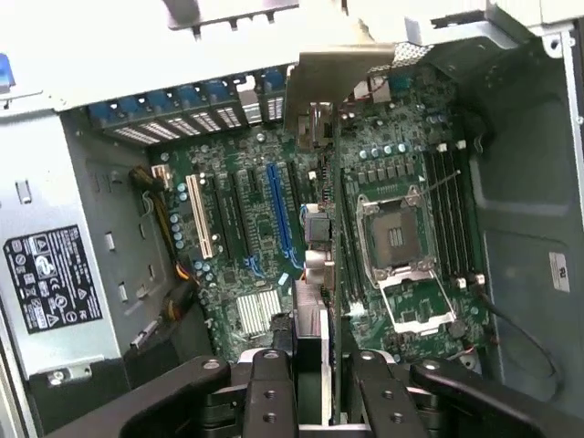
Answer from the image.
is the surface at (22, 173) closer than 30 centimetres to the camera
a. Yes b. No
a
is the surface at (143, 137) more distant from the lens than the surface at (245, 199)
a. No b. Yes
a
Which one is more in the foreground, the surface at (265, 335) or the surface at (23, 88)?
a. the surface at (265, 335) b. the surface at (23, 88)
b
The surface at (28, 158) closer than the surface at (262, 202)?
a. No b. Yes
b
